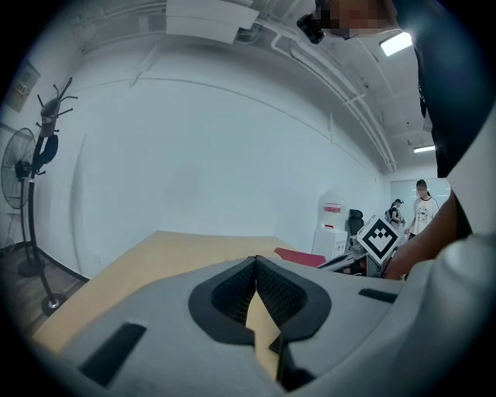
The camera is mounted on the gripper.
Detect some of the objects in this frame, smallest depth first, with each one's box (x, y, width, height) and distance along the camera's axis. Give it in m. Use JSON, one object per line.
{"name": "red folder", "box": [274, 247, 53, 21], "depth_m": 0.481}
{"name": "black office chair", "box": [348, 209, 16, 27], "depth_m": 1.516}

